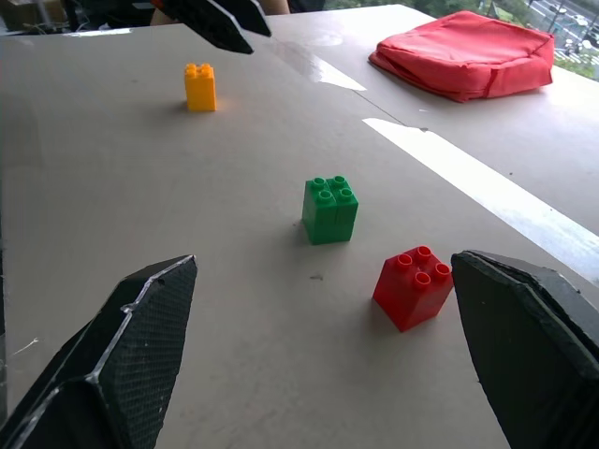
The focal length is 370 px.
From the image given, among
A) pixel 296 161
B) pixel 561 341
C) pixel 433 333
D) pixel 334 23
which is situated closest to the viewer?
pixel 561 341

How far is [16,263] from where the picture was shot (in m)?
0.24

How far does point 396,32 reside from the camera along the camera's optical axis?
0.66m

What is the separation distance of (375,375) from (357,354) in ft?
0.05

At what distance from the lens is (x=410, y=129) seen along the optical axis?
40.6 cm

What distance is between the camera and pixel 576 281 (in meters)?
0.26

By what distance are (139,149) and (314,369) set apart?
0.858 feet

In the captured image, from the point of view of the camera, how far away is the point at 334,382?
0.640 feet

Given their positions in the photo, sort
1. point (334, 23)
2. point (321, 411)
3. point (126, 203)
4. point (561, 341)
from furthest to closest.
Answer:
point (334, 23) → point (126, 203) → point (321, 411) → point (561, 341)

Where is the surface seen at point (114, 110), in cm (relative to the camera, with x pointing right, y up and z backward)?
(-19.6, 12.3, -39.8)

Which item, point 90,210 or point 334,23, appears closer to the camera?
point 90,210

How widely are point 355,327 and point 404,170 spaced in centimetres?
18.1

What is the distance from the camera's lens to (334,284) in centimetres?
24.4

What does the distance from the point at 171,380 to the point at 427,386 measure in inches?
6.26

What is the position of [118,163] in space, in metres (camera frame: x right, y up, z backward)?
(-0.157, 0.054, -0.328)

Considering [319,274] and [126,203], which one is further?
[126,203]

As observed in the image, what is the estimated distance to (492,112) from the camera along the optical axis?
1.476ft

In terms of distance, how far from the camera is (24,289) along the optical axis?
0.23 meters

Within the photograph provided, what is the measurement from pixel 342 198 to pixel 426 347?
105 millimetres

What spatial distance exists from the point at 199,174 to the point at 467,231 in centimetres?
22.7

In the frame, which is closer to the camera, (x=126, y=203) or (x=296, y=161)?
(x=126, y=203)

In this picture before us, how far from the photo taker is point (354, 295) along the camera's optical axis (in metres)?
0.24

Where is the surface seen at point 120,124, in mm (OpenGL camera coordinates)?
(-180, 102, -377)
